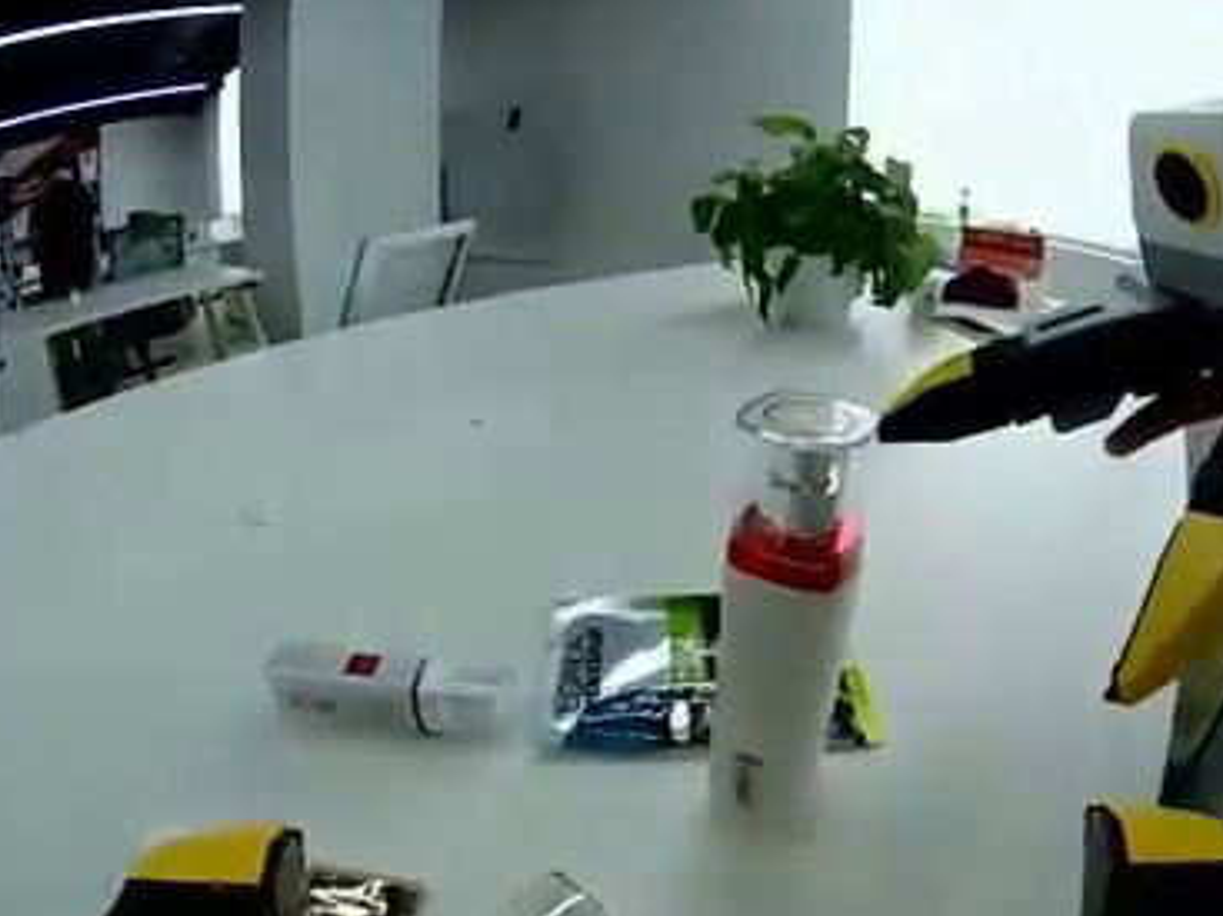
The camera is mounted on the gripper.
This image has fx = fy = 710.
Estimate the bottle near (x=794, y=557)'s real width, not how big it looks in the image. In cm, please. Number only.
4.1
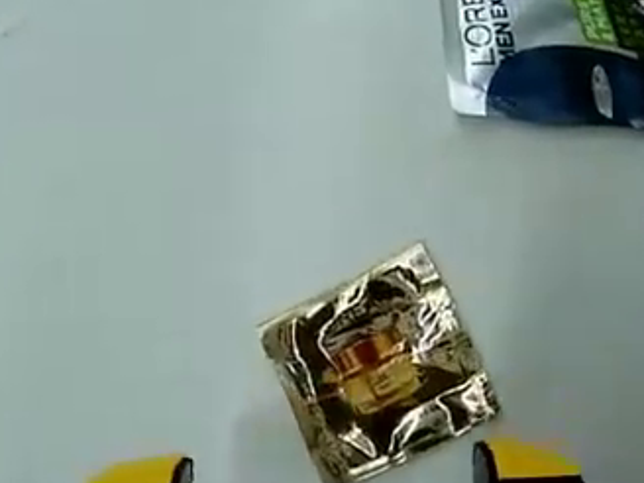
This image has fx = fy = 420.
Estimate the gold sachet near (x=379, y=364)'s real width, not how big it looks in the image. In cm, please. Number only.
6.2
